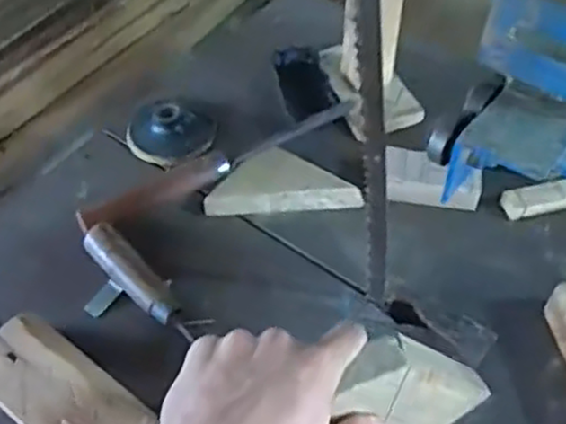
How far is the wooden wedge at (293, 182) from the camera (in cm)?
68.3
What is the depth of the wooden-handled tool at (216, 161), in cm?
69.3
